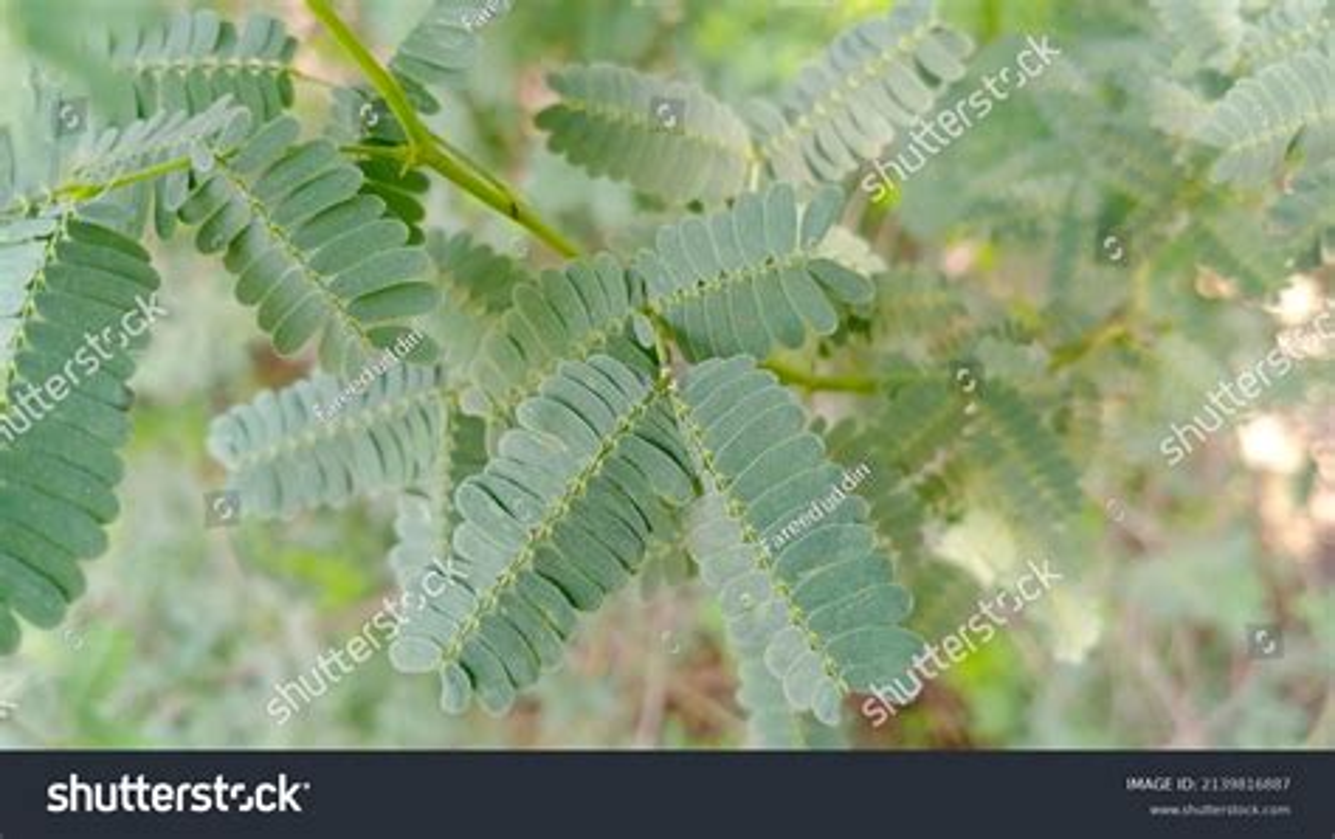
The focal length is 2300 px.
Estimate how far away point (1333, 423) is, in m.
0.386
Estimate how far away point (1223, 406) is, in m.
0.366
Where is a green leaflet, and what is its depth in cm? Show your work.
Pixel: (778, 564)
Opposite edges: (708, 361), (851, 691)
Size in the image = √((851 − 708)² + (691 − 361)²) = 360 px
True size ≈ 4.2 cm
Depth = focal length × true size / size in the image = 2300 × 4.2 / 360 = 26.8 cm
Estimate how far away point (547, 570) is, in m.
0.267
